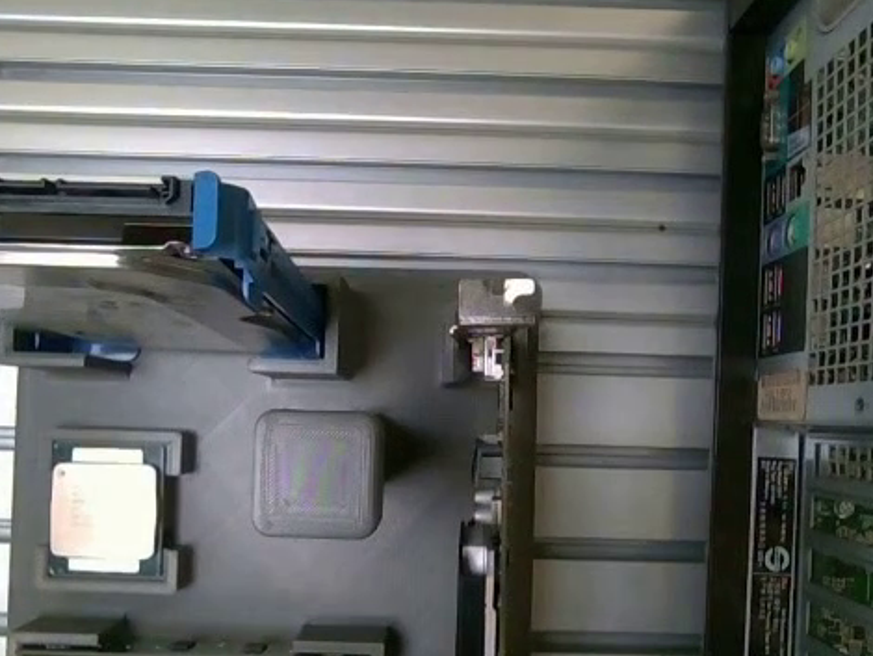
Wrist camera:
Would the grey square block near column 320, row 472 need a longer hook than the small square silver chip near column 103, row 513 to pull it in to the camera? No
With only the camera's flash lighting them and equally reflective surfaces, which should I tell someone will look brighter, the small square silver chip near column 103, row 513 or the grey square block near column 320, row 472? The grey square block
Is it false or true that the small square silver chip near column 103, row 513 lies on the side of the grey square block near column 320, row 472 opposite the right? True
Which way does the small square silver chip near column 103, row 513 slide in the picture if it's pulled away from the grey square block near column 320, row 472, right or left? Left
